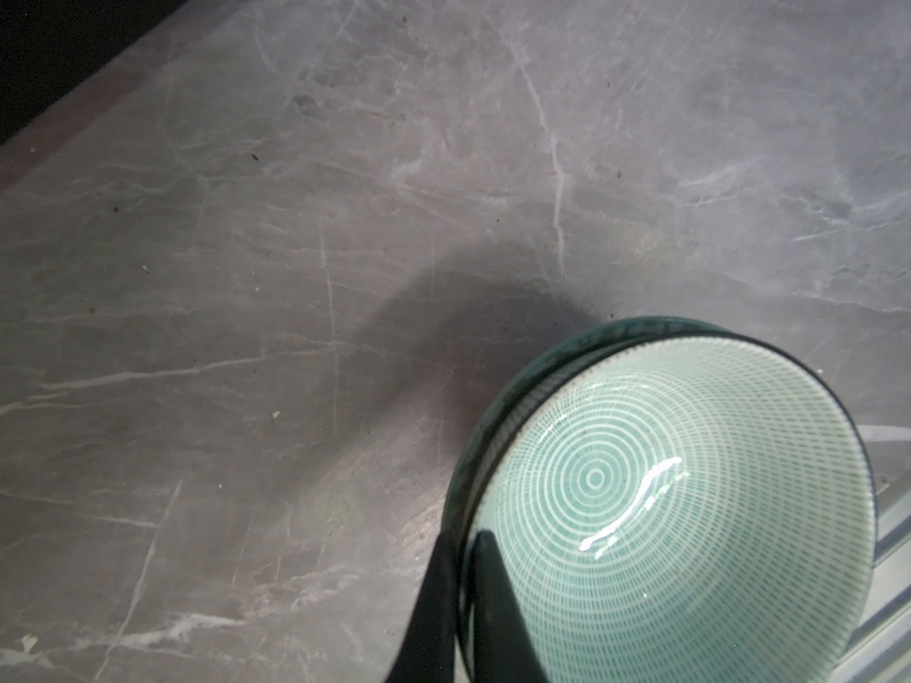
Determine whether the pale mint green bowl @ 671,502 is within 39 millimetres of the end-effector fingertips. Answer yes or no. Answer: no
